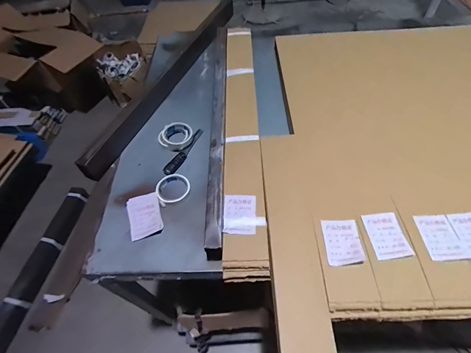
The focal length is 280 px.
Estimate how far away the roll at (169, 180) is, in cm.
78.5
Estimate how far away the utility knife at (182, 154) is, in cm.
88.6
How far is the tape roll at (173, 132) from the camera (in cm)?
91.2
